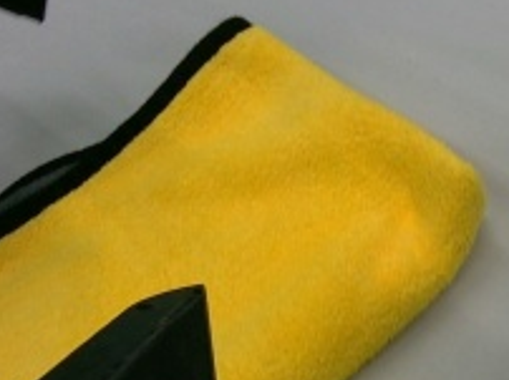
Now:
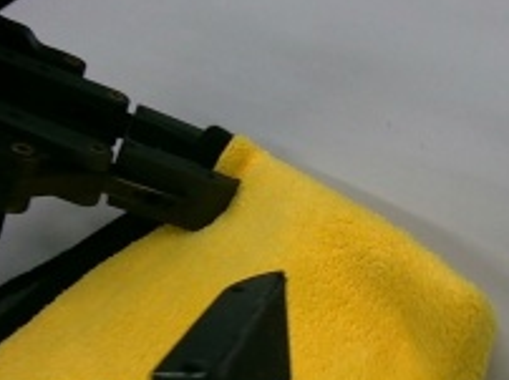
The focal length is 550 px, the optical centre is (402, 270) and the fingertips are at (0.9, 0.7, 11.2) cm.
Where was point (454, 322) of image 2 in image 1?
[453, 192]
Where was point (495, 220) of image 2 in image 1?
[492, 134]
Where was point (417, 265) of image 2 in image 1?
[426, 149]
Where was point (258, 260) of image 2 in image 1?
[287, 141]
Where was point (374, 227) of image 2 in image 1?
[392, 119]
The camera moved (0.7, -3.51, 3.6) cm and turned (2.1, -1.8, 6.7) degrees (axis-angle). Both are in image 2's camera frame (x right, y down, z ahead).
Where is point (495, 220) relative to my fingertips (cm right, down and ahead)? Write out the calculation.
In image 1: (492, 134)
Lens distortion: small
Without the rotation = (492, 134) rotated by (-2.1, 1.8, -6.7) degrees = (494, 144)
Disparity in y = 144 - 220 = -76 px
Pixels from centre = 144 - 270 = -126 px
Depth = (focal length · move down - pixels from centre · move ahead) / disparity = (550 · (-3.51) - (-126) · 3.6) / (-76) = (-1930.5 - (-453.6)) / (-76) = -1476.9 / (-76) = 19.4 cm
Right of the camera = (x - centre x) · depth / focal length = (495 - 402) · 19.4 / 550 = 3.3 cm
Down from the camera = (y - centre y) · depth / focal length = (220 - 270) · 19.4 / 550 = -1.8 cm
From the fingertips = (right, down, depth) - fingertips = (3.3, -1.8, 19.4) - (0.9, 0.7, 11.2) = (2.4, -2.5, 8.2) cm
Would the fingertips close on that exact spot? no
